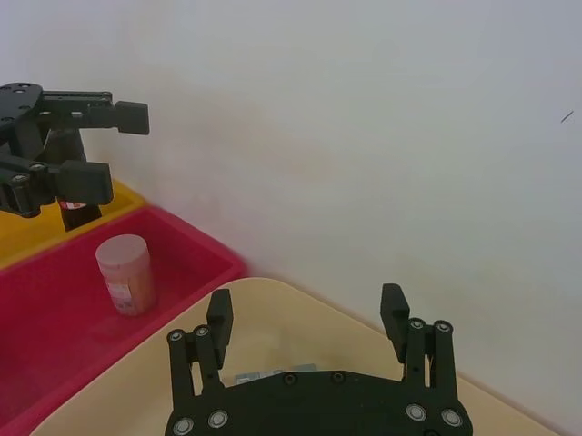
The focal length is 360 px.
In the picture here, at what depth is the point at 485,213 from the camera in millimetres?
206

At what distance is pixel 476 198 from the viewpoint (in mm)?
206

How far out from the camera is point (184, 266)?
17.72 inches

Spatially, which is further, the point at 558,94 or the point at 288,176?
the point at 288,176

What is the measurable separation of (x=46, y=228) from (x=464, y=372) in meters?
0.552

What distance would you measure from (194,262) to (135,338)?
0.144m

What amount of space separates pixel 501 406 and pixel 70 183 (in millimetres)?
287

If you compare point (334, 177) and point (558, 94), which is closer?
point (558, 94)

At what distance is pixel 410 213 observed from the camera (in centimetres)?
23.9

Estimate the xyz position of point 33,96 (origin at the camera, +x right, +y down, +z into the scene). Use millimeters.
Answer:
(-142, -67, 195)

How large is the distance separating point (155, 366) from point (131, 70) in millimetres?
298

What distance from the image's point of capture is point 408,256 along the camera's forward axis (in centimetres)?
25.6

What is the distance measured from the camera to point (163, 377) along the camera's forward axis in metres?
0.305

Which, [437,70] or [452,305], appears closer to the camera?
[437,70]

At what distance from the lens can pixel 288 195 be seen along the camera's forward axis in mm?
313

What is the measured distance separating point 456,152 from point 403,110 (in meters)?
0.040

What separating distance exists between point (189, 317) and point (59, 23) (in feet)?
1.260

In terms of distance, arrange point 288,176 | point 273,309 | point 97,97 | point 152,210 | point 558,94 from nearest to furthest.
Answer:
point 558,94, point 97,97, point 288,176, point 273,309, point 152,210

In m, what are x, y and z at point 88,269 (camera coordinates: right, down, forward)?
(-0.239, 0.060, 0.417)

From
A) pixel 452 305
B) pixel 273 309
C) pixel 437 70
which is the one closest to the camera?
pixel 437 70

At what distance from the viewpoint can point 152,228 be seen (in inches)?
18.09

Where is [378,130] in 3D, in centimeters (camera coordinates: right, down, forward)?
(5.5, -5.6, 22.9)

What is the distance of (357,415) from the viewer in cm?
9.5
